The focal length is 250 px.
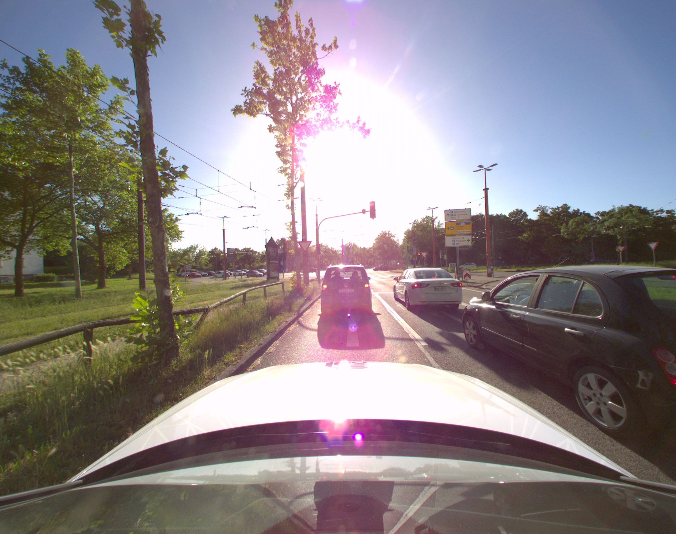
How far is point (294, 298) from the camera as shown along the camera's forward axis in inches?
393

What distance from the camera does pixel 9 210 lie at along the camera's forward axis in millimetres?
21984

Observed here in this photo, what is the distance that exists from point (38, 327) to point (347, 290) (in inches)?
329

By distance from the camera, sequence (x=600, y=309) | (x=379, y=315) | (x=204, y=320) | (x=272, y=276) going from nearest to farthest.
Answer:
(x=600, y=309) → (x=204, y=320) → (x=379, y=315) → (x=272, y=276)

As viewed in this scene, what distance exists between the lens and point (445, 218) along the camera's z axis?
22.3 m

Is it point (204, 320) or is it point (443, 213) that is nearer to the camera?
point (204, 320)

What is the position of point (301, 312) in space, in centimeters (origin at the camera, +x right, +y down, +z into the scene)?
(-133, 147, 810)

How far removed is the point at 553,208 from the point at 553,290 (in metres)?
78.6

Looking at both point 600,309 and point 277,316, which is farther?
point 277,316

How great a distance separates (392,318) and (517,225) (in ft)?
220

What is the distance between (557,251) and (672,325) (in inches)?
2881

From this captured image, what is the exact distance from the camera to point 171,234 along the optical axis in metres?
29.1

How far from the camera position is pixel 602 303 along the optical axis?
8.05ft

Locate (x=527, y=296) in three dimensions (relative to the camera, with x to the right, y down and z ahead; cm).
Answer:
(250, 41, 343)

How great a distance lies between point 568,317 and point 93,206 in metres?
39.2

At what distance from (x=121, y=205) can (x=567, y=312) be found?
2858 centimetres

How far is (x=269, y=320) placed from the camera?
671 centimetres

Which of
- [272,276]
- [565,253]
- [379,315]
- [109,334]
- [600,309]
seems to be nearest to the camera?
[600,309]

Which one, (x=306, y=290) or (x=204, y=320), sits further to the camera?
(x=306, y=290)

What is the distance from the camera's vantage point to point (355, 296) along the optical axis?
807 cm

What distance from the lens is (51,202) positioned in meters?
22.6

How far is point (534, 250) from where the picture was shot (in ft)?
203

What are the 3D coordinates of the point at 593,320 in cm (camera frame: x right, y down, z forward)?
(246, 53, 249)
